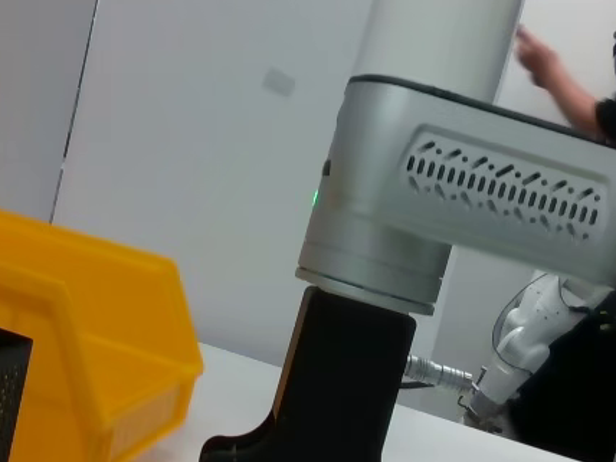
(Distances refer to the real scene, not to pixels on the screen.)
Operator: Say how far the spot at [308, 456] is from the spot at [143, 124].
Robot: I'd say 59.6 centimeters.
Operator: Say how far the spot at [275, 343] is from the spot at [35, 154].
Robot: I'd say 29.7 centimeters.
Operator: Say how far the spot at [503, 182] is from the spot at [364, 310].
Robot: I'd say 6.6 centimeters.
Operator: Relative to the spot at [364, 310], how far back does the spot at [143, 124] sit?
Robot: Around 54.7 centimeters deeper.
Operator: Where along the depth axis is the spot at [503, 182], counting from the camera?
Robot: Roughly 30.2 centimeters from the viewpoint.
